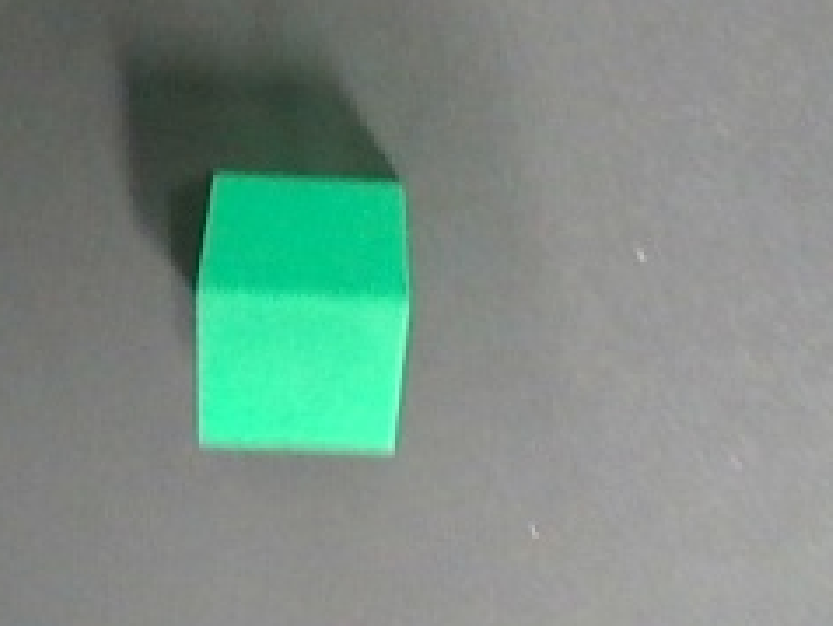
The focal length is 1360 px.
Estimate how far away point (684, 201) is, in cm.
25.3
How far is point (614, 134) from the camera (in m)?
0.243
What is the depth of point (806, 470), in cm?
29.6
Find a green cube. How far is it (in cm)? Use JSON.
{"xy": [302, 264], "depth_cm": 22.6}
